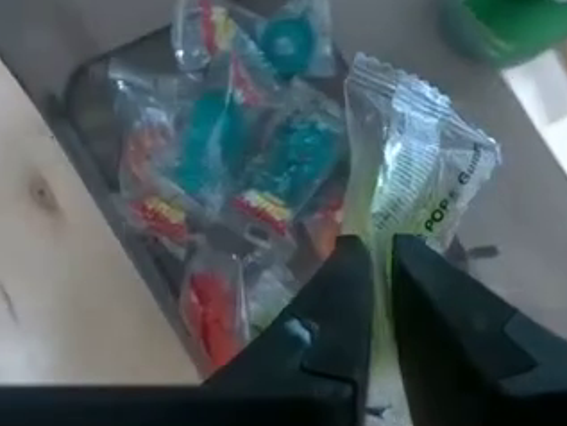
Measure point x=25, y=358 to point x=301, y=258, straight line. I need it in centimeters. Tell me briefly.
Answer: Looks like 10.8 cm.
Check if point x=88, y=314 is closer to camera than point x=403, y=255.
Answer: No
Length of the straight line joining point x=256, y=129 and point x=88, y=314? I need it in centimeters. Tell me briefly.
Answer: Somewhere around 9.6 cm.
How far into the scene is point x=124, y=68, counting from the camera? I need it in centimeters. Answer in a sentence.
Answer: It's 24.2 cm away.
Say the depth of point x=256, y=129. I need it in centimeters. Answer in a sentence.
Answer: The depth is 23.7 cm.
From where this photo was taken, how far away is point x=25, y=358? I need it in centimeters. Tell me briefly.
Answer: 22.8 cm from the camera.
